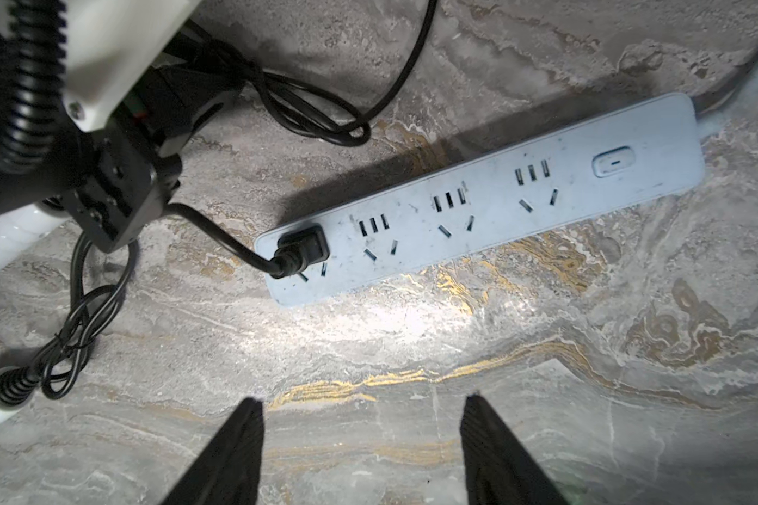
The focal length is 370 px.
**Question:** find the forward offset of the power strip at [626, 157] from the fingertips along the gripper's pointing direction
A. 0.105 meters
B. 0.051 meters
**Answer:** A.

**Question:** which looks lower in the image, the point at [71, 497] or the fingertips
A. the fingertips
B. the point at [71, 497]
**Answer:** B.

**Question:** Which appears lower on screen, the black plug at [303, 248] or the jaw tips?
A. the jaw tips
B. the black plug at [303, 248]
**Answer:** A.

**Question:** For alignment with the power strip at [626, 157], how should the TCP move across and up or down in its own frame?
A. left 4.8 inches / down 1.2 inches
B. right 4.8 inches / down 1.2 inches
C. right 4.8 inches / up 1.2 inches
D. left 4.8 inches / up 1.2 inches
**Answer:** C.

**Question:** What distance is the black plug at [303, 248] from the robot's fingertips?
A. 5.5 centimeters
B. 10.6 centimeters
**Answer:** B.

